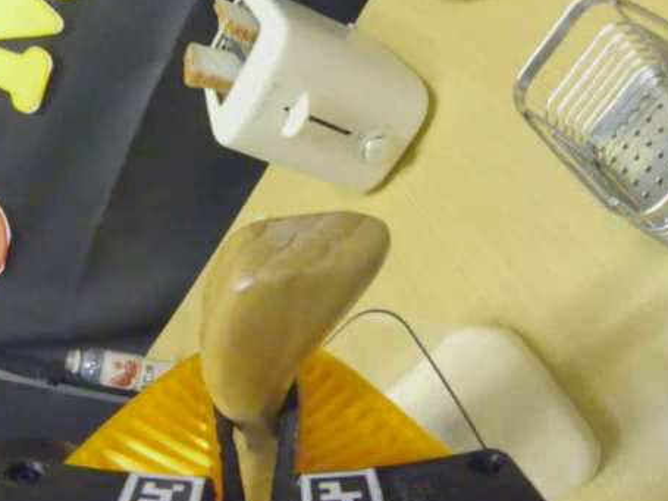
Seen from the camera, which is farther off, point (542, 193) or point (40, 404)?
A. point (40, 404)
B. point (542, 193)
A
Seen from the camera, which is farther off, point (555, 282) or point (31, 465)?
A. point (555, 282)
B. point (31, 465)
A
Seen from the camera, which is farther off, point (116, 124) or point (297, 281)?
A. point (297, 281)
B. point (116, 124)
B
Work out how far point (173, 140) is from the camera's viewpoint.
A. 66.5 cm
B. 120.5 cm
A
